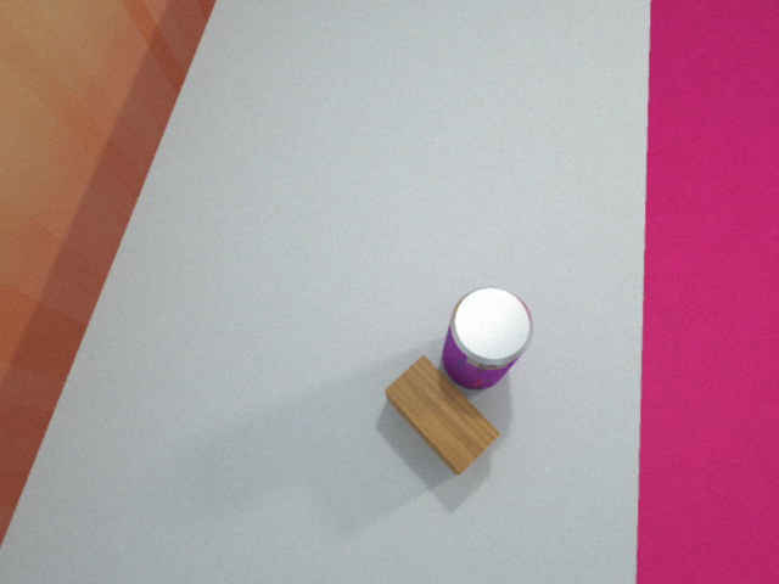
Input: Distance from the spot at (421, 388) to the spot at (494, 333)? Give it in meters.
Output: 0.093
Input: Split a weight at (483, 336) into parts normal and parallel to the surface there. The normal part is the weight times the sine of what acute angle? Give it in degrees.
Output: 90
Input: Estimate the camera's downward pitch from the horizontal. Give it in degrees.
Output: 70
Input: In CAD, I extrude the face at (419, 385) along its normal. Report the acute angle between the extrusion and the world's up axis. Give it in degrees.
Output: 0
